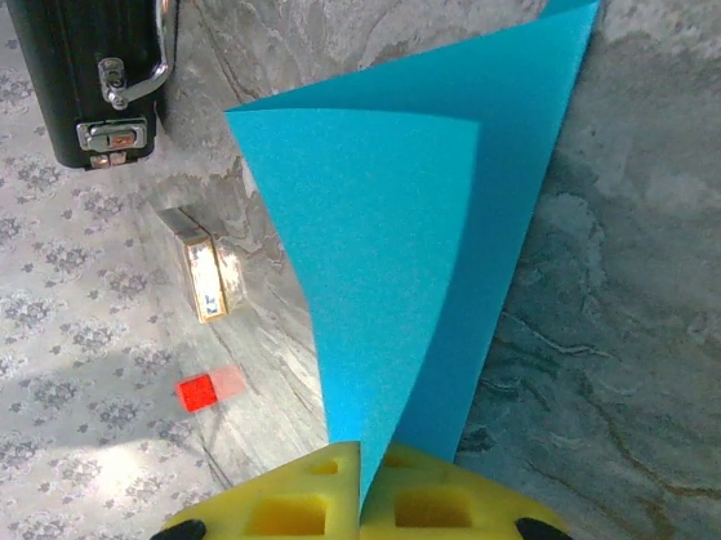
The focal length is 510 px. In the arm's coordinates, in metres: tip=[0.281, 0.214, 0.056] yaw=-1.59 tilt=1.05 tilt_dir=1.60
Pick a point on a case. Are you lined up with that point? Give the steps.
Case: at (81, 56)
Spot straight below the gripper: (522, 387)
Offset right in the image: about -0.250 m
Offset up in the image: about 0.057 m
Image right, in the arm's axes = (cos(yaw), sin(yaw)) = (cos(-1.59), sin(-1.59)) = (-0.019, -1.000)
Image up, in the arm's axes = (-sin(yaw), cos(yaw)) = (1.000, -0.019)
Move = offset right * image right + offset up * image up = -0.250 * (-0.019, -1.000) + 0.057 * (1.000, -0.019) = (0.062, 0.249) m
Goal = tip + move = (0.281, 0.214) + (0.062, 0.249) = (0.343, 0.463) m
Distance to move = sqrt(0.062^2 + 0.249^2) = 0.257 m
Lined up (within 0.02 m)? 0.257 >= 0.02, so no
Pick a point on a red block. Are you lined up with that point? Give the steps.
Red block: at (199, 392)
Spot straight below the gripper: (522, 387)
Offset right in the image: about -0.355 m
Offset up in the image: about -0.257 m
Image right, in the arm's axes = (cos(yaw), sin(yaw)) = (cos(-1.59), sin(-1.59)) = (-0.019, -1.000)
Image up, in the arm's axes = (-sin(yaw), cos(yaw)) = (1.000, -0.019)
Move = offset right * image right + offset up * image up = -0.355 * (-0.019, -1.000) + (-0.257) * (1.000, -0.019) = (-0.250, 0.360) m
Goal = tip + move = (0.281, 0.214) + (-0.250, 0.360) = (0.031, 0.574) m
Distance to move = sqrt((-0.250)^2 + 0.360^2) = 0.438 m
Lined up (within 0.02 m)? 0.438 >= 0.02, so no
